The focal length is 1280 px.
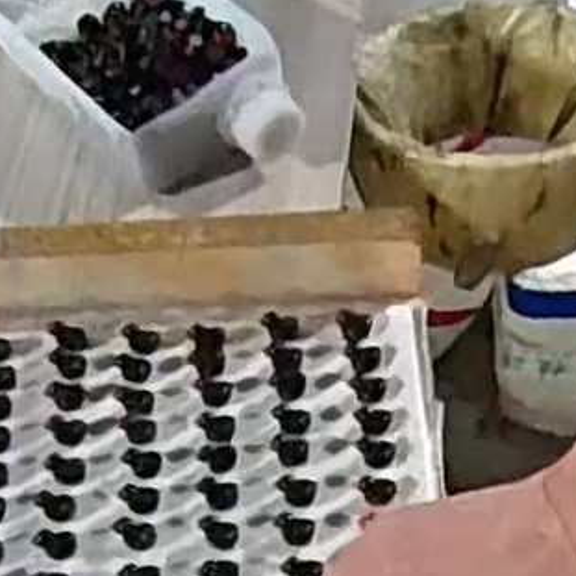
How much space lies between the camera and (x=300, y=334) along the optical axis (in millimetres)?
567

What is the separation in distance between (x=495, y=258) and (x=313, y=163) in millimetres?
126

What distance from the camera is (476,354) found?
137.9 cm

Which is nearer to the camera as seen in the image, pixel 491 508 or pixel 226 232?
pixel 491 508

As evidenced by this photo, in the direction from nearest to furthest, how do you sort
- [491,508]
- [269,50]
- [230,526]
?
[491,508], [230,526], [269,50]

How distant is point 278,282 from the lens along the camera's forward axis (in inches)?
22.46

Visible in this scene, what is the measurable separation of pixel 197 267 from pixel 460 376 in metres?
0.857

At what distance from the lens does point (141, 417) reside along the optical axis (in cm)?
54.4

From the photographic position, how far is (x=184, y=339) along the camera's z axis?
0.565 m

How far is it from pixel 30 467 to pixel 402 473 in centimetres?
15.5

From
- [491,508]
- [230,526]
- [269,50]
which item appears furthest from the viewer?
[269,50]

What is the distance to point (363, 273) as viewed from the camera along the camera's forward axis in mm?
565

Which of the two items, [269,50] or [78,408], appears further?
[269,50]

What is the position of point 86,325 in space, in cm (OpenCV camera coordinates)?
(-9.2, 1.7, 58.5)

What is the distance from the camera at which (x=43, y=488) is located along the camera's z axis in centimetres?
52.7

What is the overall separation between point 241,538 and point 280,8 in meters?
0.356

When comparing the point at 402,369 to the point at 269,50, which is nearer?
the point at 402,369

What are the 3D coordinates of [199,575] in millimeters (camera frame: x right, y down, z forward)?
(-35, 112, 493)

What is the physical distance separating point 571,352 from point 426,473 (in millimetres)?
766

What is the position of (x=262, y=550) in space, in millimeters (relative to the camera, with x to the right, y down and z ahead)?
(-10, 105, 506)

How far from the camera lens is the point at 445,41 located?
817mm

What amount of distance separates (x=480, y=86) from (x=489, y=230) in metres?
0.150

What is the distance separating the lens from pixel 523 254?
28.81 inches
